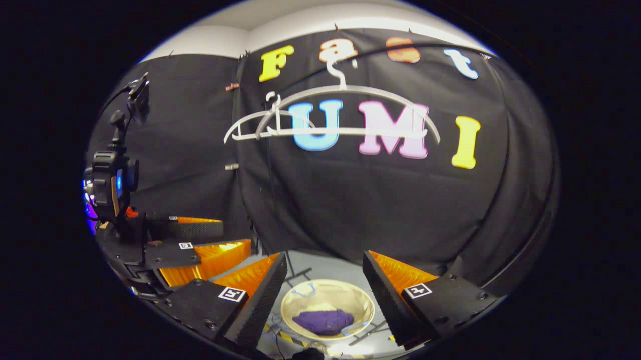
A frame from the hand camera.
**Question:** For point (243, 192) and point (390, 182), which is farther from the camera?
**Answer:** point (243, 192)

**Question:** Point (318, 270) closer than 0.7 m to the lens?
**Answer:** no

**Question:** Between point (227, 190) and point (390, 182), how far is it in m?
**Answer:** 1.072

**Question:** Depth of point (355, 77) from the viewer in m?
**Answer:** 0.631

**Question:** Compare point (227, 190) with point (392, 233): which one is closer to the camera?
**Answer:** point (392, 233)

